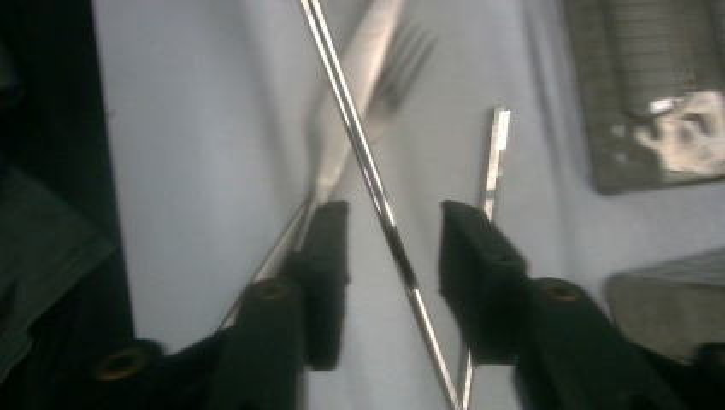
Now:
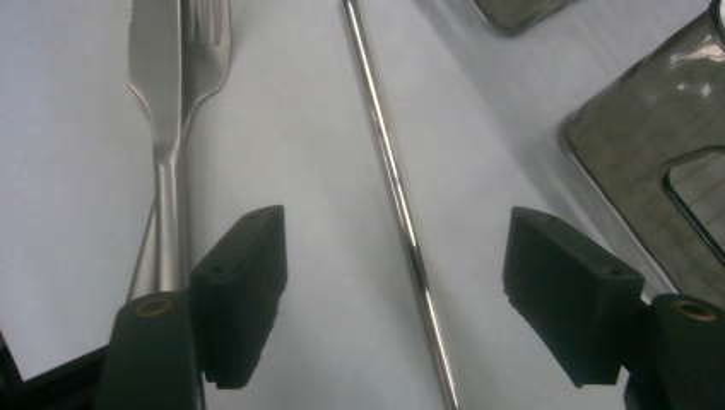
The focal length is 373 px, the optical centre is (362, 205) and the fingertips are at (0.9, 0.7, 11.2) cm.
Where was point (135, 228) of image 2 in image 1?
[273, 232]
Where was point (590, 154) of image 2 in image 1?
[621, 314]
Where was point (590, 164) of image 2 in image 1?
[616, 319]
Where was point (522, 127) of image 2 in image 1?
[580, 268]
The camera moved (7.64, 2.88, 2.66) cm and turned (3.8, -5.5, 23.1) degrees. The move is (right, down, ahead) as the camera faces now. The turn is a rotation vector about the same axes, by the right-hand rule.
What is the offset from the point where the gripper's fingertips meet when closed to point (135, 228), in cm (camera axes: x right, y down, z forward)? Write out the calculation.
Match in image 1: (273, 232)
Lens distortion: small
With the camera's turn undone = (273, 232) rotated by (-3.8, 5.5, -23.1) degrees = (331, 281)
Parallax in x = 331 − 135 = 196 px
Pixels from centre = 331 − 362 = -31 px
Depth = (focal length × move right − pixels from centre × move ahead) / parallax = (373 × 7.64 − (-31) × 2.66) / 196 = (2849.72 − (-82.46)) / 196 = 2932.18 / 196 = 15.0 cm
Right of the camera = (x − centre x) × depth / focal length = (135 − 362) × 15.0 / 373 = -9.1 cm
Down from the camera = (y − centre y) × depth / focal length = (228 − 205) × 15.0 / 373 = 0.9 cm
From the fingertips = (right, down, depth) − fingertips = (-9.1, 0.9, 15.0) − (0.9, 0.7, 11.2) = (-10.0, 0.2, 3.8) cm
Is that point where the fingertips would close? no
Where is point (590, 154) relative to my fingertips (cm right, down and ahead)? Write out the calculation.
Match in image 1: (621, 314)
Lens distortion: small
With the camera's turn undone = (621, 314) rotated by (-3.8, 5.5, -23.1) degrees = (711, 221)
Parallax in x = 711 − 590 = 121 px
Pixels from centre = 711 − 362 = 349 px
Depth = (focal length × move right − pixels from centre × move ahead) / parallax = (373 × 7.64 − 349 × 2.66) / 121 = (2849.72 − 928.34) / 121 = 1921.38 / 121 = 15.9 cm
Right of the camera = (x − centre x) × depth / focal length = (590 − 362) × 15.9 / 373 = 9.7 cm
Down from the camera = (y − centre y) × depth / focal length = (154 − 205) × 15.9 / 373 = -2.2 cm
From the fingertips = (right, down, depth) − fingertips = (9.7, -2.2, 15.9) − (0.9, 0.7, 11.2) = (8.8, -2.9, 4.7) cm
Is that point where the fingertips would close? no
